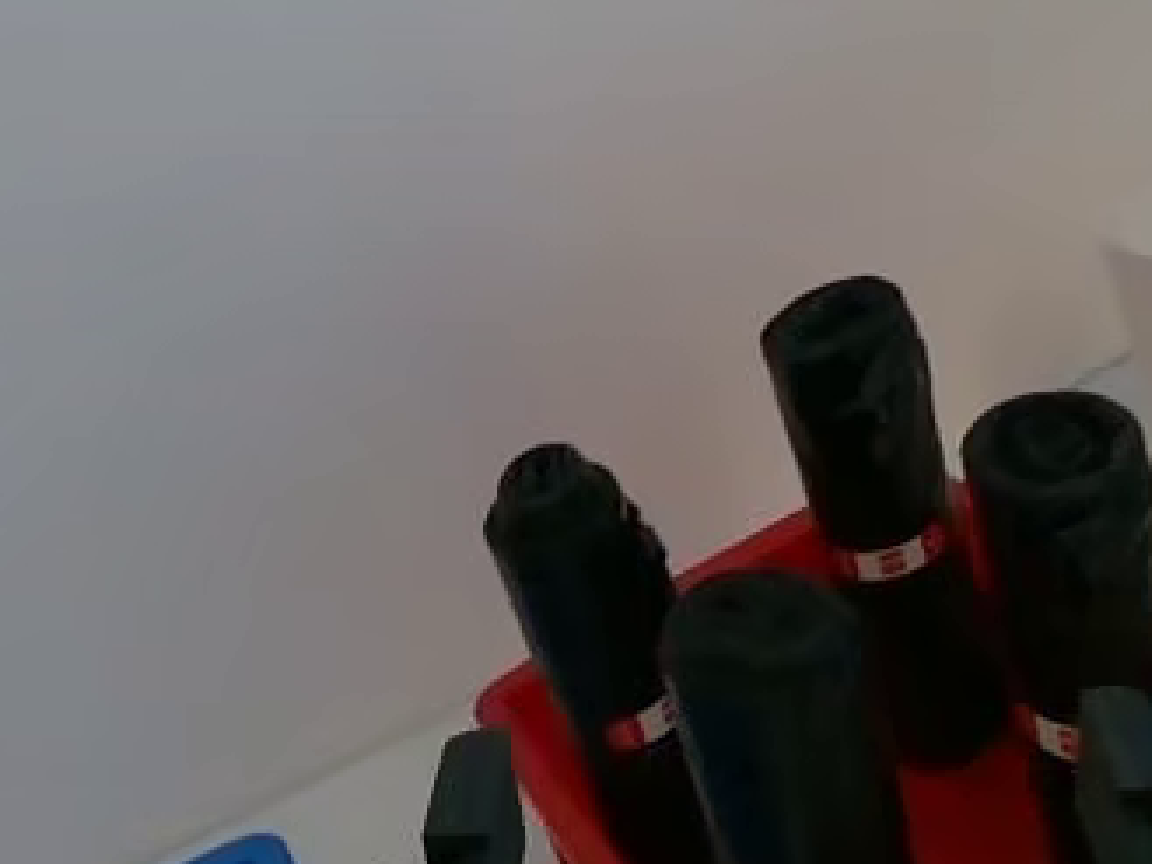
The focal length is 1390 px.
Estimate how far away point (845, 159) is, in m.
0.560
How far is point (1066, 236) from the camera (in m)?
0.627
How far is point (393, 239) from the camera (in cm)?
48.1
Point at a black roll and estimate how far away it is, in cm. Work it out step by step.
Location: (786, 739)
Edges: (711, 834), (894, 787)
Size in pixels = sqrt((894 - 711)^2 + (834 - 787)^2) = 189 px
True size ≈ 3.8 cm
Depth = focal length * true size / size in pixels = 1390 * 3.8 / 189 = 27.9 cm
